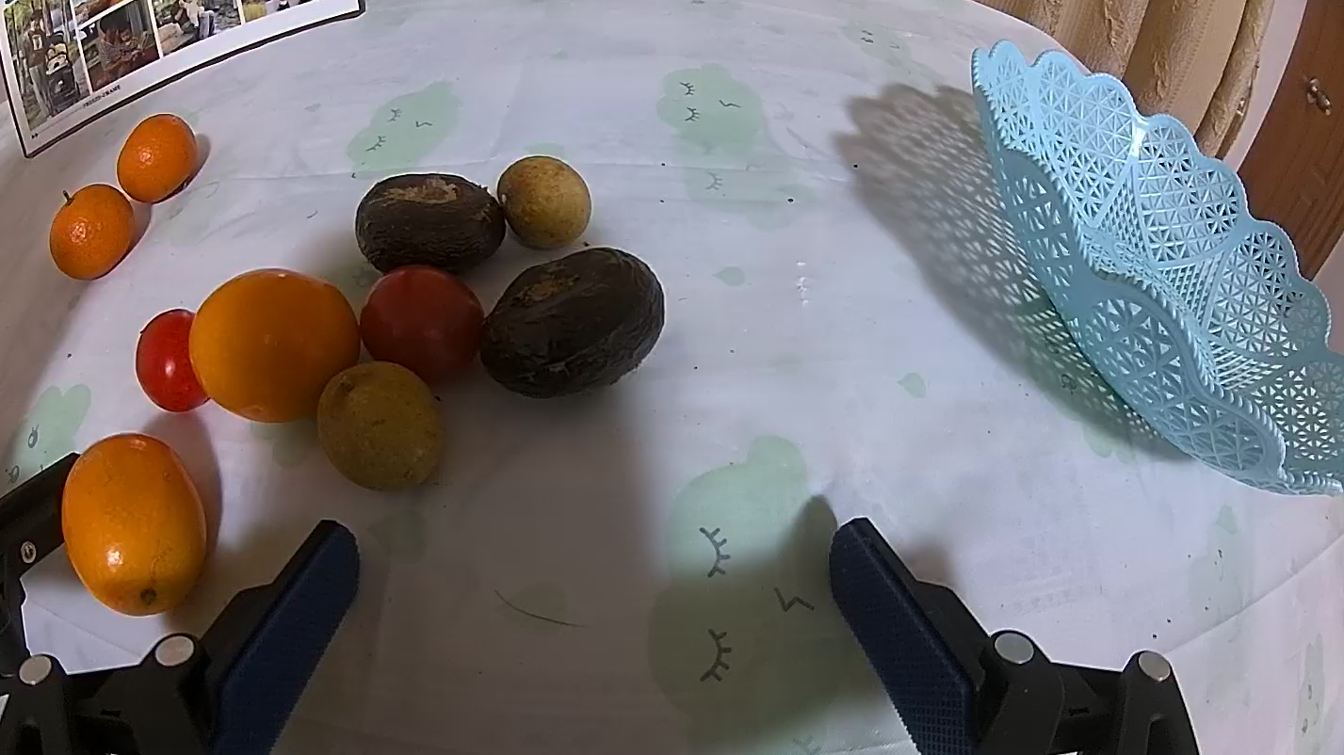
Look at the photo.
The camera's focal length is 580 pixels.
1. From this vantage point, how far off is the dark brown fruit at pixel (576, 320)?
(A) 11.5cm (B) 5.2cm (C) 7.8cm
(A)
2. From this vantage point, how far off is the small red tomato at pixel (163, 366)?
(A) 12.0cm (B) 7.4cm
(A)
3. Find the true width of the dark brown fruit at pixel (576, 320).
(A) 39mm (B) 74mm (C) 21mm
(A)
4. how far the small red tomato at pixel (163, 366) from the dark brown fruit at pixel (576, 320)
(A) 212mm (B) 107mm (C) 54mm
(B)
